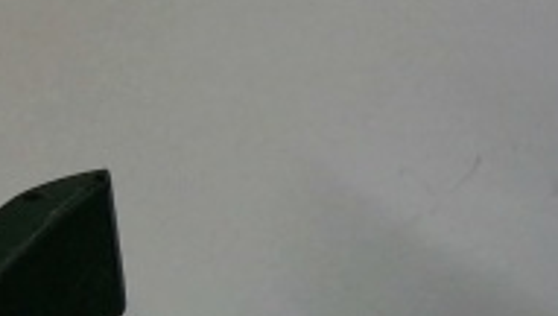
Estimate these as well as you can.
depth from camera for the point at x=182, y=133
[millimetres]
About 178 mm from the camera.
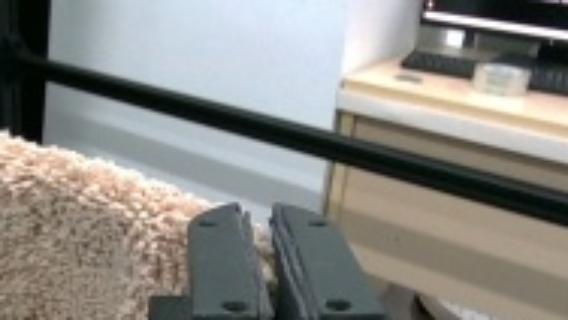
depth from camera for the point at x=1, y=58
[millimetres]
About 1386 mm from the camera.
